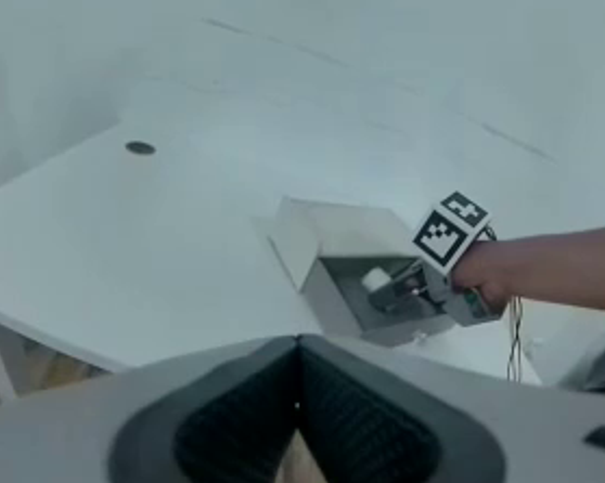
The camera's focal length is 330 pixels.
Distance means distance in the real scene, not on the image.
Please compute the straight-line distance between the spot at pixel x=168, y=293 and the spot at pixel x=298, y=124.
20.3 in
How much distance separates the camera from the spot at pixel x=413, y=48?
25.3 in
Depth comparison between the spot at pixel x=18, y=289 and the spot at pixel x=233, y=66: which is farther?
The spot at pixel x=233, y=66
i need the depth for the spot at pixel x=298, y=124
28.9 in
